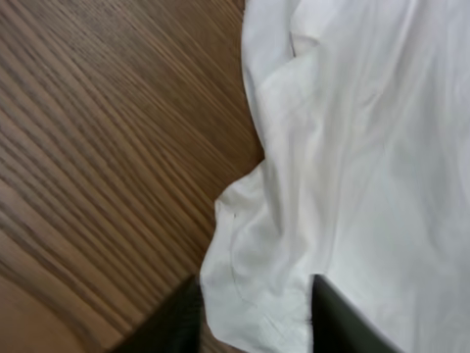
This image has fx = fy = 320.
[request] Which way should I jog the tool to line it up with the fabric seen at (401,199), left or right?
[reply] The fabric seen at (401,199)? right.
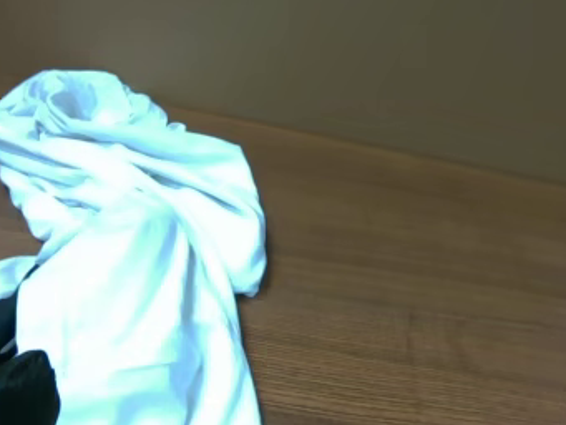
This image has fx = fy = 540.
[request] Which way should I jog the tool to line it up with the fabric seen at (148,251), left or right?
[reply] The fabric seen at (148,251)? left.
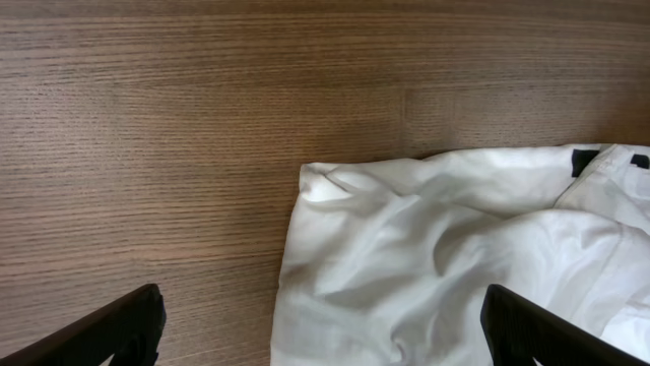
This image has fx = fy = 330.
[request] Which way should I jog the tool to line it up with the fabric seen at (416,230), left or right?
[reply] The fabric seen at (416,230)? right.
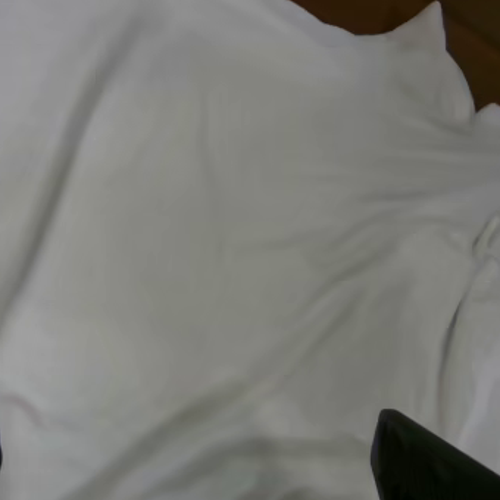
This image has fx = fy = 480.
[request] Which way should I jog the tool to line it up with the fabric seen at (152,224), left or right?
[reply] The fabric seen at (152,224)? left.
